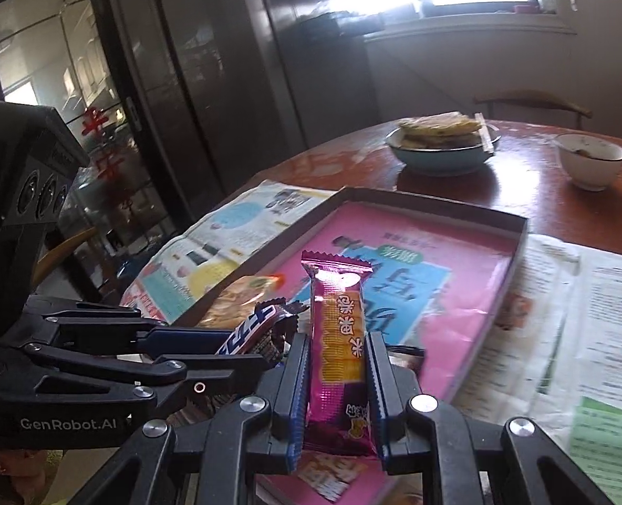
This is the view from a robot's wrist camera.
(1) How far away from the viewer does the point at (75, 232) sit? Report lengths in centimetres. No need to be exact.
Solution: 144 cm.
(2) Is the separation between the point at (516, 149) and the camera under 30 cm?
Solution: No.
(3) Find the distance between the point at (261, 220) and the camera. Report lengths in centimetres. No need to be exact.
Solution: 48 cm.
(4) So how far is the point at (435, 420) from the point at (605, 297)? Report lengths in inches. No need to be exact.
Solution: 10 in.
